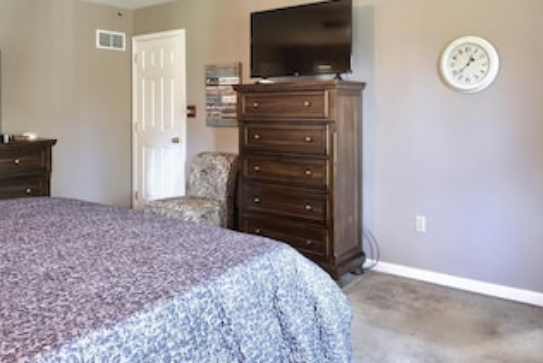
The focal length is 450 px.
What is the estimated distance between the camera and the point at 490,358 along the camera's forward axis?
2393mm

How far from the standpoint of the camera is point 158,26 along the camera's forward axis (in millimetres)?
4882

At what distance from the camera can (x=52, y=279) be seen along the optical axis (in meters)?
1.44

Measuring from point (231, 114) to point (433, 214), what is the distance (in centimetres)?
210

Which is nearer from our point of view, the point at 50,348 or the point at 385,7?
the point at 50,348

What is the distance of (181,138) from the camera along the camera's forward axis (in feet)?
15.9

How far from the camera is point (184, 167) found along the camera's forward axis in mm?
4867

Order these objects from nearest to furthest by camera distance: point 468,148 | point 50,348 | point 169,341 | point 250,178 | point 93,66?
point 50,348
point 169,341
point 468,148
point 250,178
point 93,66

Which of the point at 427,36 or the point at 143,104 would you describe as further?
the point at 143,104

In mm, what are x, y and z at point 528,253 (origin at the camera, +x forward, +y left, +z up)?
(2983, -1695, -460)

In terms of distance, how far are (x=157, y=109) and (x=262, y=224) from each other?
2117 millimetres

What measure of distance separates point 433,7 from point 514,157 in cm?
120

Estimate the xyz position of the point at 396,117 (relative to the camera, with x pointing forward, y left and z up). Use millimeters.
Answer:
(3424, -969, 502)

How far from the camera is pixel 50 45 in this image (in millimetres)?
4483

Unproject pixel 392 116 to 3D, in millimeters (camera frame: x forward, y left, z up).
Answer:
(3439, -947, 517)

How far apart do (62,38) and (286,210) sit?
295 centimetres

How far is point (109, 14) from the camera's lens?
489 centimetres

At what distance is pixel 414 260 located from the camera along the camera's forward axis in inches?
138

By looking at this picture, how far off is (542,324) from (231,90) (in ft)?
10.1

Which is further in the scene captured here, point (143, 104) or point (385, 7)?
point (143, 104)

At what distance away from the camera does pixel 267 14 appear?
370 cm

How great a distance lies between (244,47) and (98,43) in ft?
5.68

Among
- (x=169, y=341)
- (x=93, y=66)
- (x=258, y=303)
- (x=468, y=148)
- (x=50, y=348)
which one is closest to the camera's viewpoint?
(x=50, y=348)
